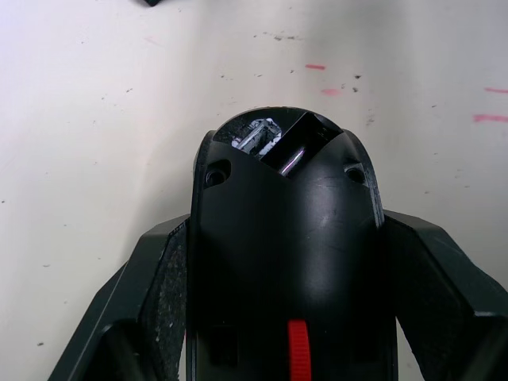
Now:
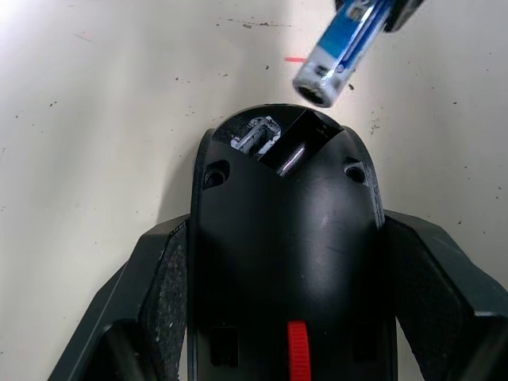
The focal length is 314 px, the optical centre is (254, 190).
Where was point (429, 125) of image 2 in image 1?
[413, 122]
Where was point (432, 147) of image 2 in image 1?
[413, 138]
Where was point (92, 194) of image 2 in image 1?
[158, 156]
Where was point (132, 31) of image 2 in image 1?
[189, 37]
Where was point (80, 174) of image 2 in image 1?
[149, 141]
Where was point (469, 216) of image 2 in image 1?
[435, 190]
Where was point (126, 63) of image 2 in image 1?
[184, 62]
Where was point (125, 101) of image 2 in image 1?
[183, 91]
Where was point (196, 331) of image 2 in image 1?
on the gripper
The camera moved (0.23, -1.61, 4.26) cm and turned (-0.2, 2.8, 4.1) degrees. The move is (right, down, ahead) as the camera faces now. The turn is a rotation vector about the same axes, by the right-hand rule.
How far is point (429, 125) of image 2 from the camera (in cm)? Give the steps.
Same point in image 1: (413, 122)
Lens distortion: small
Without the rotation = (413, 122) rotated by (0.2, -2.8, -4.1) degrees = (389, 112)
Shift in x = 389 − 429 = -40 px
Pixels from centre = 389 − 254 = 135 px
Depth = (focal length × move right − pixels from centre × move ahead) / shift = (314 × 0.23 − 135 × 4.26) / (-40) = (72.22 − 575.1) / (-40) = -502.88 / (-40) = 12.6 cm
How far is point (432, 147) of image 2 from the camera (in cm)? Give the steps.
Same point in image 1: (413, 138)
Lens distortion: small
Without the rotation = (413, 138) rotated by (0.2, -2.8, -4.1) degrees = (390, 128)
Shift in x = 390 − 432 = -42 px
Pixels from centre = 390 − 254 = 136 px
Depth = (focal length × move right − pixels from centre × move ahead) / shift = (314 × 0.23 − 136 × 4.26) / (-42) = (72.22 − 579.36) / (-42) = -507.14 / (-42) = 12.1 cm
